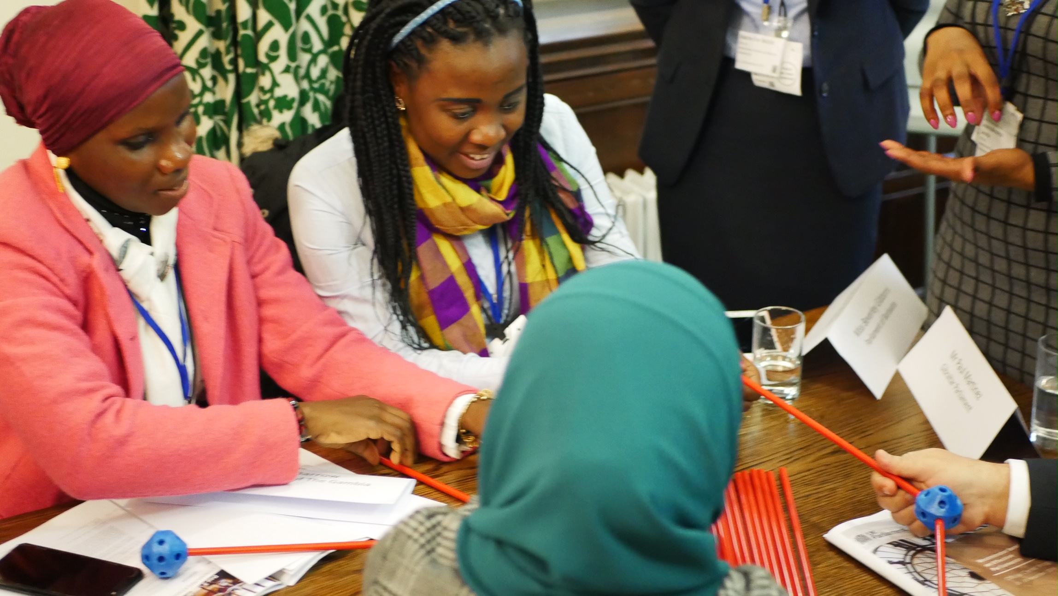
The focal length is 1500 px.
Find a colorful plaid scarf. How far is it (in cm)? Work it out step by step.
Position in the image: (470, 215)
Edges: (421, 325), (552, 156)
Apparent size = sqrt((552 - 421)**2 + (325 - 156)**2) = 214 px
True size ~ 29.5 cm
Depth = focal length * true size / apparent size = 1500 * 29.5 / 214 = 206.8 cm
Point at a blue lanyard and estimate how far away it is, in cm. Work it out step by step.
Position in the image: (166, 339)
Edges: (173, 268), (190, 401)
Apparent size = sqrt((190 - 173)**2 + (401 - 268)**2) = 134 px
True size ~ 15.9 cm
Depth = focal length * true size / apparent size = 1500 * 15.9 / 134 = 178.0 cm
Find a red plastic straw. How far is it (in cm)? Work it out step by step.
Position in the image: (280, 548)
Edges: (187, 553), (373, 544)
Apparent size = sqrt((373 - 187)**2 + (553 - 544)**2) = 186 px
True size ~ 18.7 cm
Depth = focal length * true size / apparent size = 1500 * 18.7 / 186 = 150.8 cm
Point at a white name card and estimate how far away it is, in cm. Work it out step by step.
Position in the image: (956, 388)
Edges: (930, 327), (984, 451)
Apparent size = sqrt((984 - 930)**2 + (451 - 327)**2) = 135 px
True size ~ 15.2 cm
Depth = focal length * true size / apparent size = 1500 * 15.2 / 135 = 168.9 cm
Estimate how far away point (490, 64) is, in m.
1.931
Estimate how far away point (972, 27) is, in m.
1.942
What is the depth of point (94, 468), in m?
1.577
